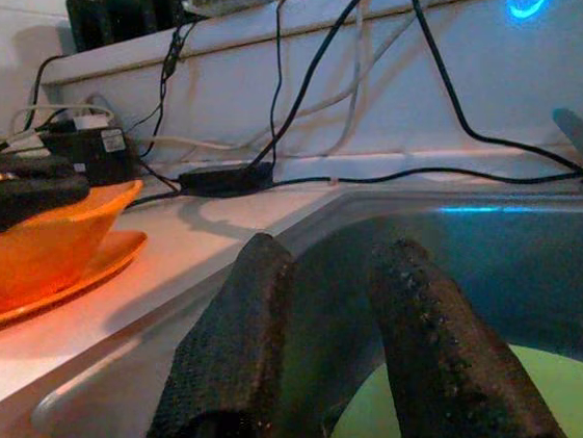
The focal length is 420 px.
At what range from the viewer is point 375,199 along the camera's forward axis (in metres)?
0.456

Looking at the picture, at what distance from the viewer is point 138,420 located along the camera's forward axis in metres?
0.172

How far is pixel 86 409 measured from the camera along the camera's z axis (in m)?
0.182

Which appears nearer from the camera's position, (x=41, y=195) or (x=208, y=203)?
(x=41, y=195)

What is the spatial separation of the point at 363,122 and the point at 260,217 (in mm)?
180

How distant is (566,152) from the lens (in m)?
0.412

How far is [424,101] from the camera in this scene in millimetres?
464

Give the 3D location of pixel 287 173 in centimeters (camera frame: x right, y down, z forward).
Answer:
(-0.6, -6.2, 58.0)

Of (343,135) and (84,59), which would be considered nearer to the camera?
(343,135)

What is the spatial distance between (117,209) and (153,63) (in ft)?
1.464

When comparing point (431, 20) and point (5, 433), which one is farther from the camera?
point (431, 20)

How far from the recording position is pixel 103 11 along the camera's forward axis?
0.717 meters

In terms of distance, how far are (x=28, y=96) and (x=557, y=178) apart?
85.2 cm

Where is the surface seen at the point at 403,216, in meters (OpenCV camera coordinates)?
(0.114, -0.001, 0.419)

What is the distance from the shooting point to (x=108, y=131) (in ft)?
2.207

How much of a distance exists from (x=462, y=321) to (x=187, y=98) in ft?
2.078

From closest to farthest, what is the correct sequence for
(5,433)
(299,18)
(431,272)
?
(431,272) → (5,433) → (299,18)

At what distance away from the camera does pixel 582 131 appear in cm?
34.9

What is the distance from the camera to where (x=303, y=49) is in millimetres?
515

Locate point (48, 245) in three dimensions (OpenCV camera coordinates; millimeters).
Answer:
(-143, 15, 247)

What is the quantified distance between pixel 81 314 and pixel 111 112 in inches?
21.05

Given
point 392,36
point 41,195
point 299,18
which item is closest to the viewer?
point 41,195

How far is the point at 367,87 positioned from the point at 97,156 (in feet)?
1.410
